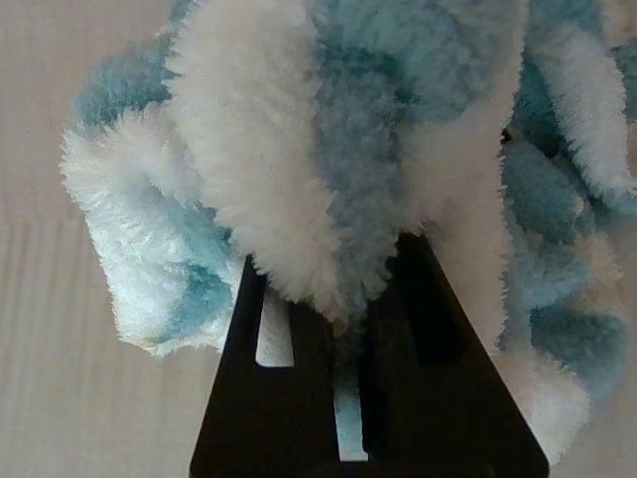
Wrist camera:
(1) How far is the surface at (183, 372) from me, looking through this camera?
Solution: about 261 mm
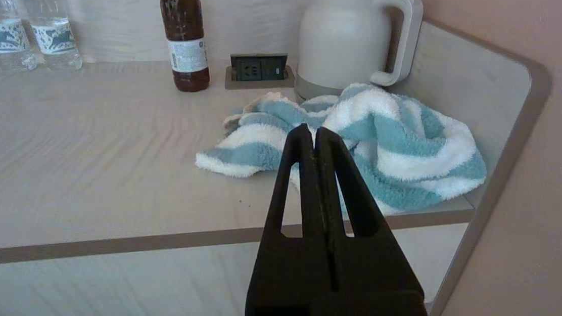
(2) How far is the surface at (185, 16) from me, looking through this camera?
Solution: about 520 mm
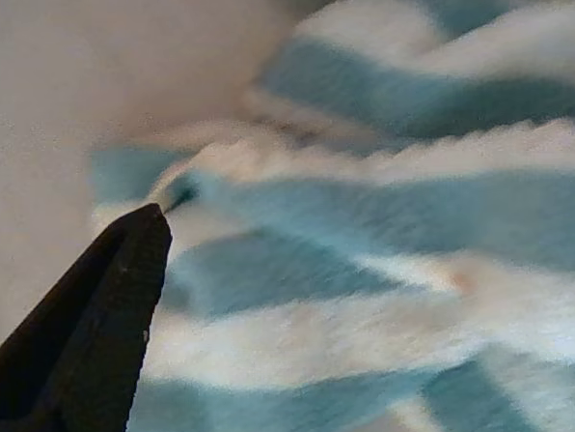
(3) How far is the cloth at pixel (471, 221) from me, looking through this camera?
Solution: about 193 mm
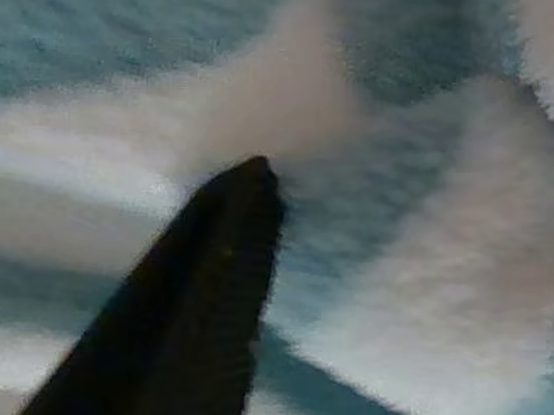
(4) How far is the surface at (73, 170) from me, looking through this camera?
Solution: about 175 mm
